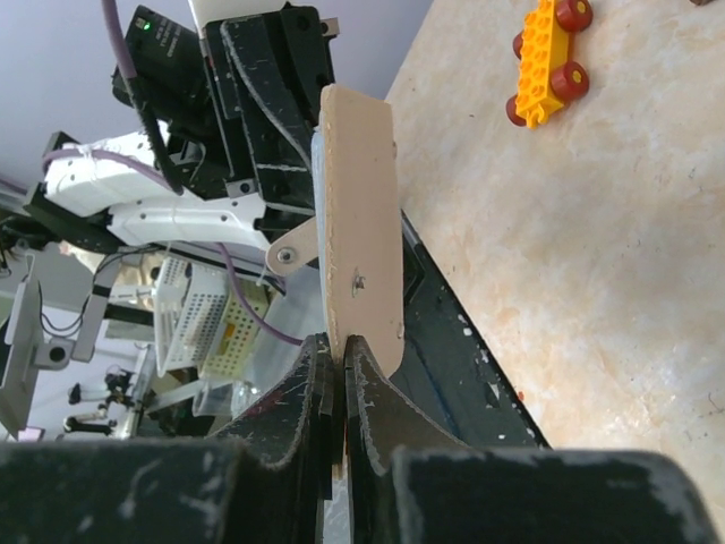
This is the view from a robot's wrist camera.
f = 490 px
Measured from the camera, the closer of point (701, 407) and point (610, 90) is point (701, 407).
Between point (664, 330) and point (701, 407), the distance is 44 millimeters.
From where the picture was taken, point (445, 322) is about 448 millimeters away.
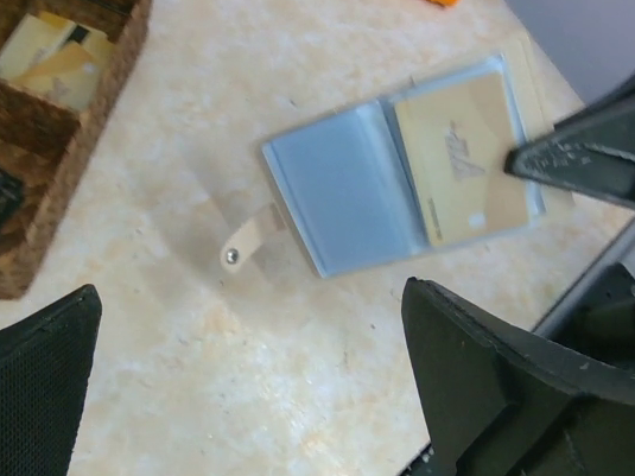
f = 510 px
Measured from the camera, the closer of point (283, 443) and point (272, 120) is point (283, 443).
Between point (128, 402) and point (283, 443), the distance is 115 millimeters.
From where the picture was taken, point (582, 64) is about 698 millimeters away.
